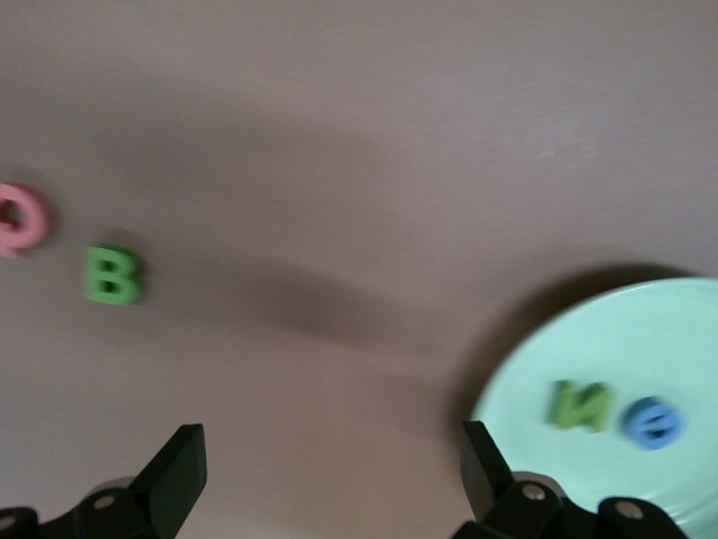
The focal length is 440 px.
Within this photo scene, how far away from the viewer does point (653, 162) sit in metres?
0.215

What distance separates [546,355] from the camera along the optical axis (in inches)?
9.60

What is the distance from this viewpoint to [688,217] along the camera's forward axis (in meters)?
0.224

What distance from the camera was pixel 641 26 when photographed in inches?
7.76

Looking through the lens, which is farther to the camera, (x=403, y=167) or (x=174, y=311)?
(x=174, y=311)

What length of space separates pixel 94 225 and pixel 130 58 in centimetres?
8.5

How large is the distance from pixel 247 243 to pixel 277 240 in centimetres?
1.6

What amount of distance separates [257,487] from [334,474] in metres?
0.052

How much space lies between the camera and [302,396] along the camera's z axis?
0.257 m

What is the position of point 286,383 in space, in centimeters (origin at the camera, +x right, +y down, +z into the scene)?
(-4.4, 6.6, 25.5)

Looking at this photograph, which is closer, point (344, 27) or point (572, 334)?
point (344, 27)

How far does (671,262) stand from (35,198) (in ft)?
1.095

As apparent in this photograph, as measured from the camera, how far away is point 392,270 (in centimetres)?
23.3

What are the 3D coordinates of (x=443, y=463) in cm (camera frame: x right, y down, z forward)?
(5.1, 12.0, 27.1)

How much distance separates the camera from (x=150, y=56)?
20.1 centimetres

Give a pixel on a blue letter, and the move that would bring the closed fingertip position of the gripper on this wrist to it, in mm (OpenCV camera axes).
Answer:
(653, 423), offset (181, 29, 88)

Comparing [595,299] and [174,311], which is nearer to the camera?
[595,299]

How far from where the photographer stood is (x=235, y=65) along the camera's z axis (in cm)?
20.2
